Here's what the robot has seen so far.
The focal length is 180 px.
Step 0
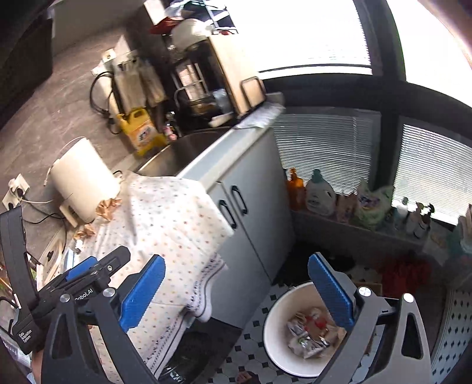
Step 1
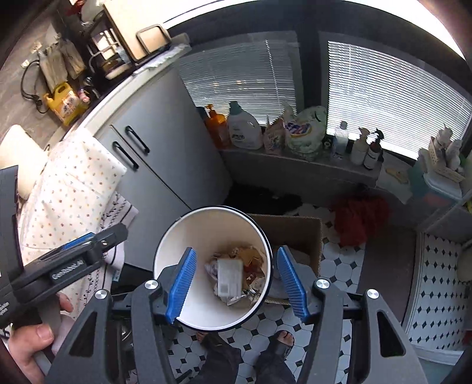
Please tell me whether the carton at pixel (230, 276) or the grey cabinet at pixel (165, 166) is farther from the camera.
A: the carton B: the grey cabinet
B
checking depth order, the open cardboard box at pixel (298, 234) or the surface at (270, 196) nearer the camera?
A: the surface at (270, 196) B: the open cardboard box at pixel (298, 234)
B
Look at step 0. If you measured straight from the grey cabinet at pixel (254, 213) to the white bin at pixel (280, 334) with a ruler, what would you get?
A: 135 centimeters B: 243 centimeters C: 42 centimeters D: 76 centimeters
C
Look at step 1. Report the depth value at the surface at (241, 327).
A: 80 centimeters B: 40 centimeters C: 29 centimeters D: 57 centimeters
A
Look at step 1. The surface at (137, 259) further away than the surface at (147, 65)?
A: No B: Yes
B
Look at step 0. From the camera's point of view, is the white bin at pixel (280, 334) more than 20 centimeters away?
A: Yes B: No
A
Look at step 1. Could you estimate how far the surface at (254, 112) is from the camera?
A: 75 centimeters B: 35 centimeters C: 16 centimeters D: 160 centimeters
A
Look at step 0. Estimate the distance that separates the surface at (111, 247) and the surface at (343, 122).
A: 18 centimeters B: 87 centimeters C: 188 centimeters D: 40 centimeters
B
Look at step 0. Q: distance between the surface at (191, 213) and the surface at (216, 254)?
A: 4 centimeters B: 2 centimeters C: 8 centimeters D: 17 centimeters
D
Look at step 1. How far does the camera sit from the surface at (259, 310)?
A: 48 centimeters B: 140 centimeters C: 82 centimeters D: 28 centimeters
C
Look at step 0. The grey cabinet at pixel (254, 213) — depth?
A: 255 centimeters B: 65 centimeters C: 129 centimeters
B
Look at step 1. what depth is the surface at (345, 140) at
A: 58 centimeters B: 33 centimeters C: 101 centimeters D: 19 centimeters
A
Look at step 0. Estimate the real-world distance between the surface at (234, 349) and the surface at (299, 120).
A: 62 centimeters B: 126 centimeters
B
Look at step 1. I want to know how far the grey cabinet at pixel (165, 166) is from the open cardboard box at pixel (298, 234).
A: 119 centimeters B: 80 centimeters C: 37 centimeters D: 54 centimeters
D
